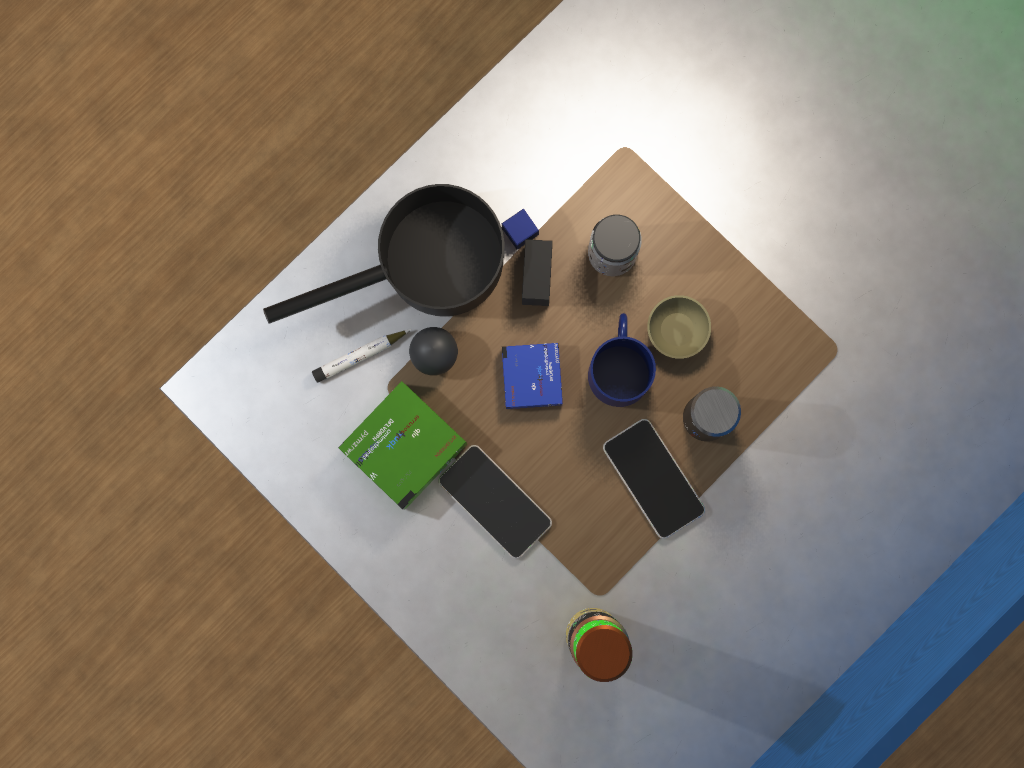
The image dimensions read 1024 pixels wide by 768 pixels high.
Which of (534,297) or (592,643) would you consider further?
(534,297)

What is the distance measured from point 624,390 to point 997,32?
0.73m

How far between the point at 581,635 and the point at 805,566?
46.2 centimetres

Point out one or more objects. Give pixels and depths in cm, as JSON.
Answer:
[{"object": "can", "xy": [712, 414], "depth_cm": 216.9}, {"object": "phone", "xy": [495, 501], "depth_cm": 227.5}]

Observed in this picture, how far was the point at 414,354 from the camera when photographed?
224.8 centimetres

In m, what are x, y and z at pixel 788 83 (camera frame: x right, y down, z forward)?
(0.389, -0.423, 2.334)

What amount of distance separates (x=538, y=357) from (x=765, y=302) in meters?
0.33

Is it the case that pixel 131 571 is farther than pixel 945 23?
Yes

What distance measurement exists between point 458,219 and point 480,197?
0.321 feet

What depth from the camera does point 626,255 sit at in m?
2.19

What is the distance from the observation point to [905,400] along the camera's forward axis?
2.29 meters

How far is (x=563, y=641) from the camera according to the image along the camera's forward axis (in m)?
2.27

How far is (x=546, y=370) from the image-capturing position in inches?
89.41

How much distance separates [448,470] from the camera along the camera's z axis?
2.28 meters

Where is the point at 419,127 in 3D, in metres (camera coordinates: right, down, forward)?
(-0.176, -0.489, 3.160)

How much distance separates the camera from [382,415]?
88.37 inches

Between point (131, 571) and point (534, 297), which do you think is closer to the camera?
point (534, 297)

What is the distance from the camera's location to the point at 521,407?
228.2cm
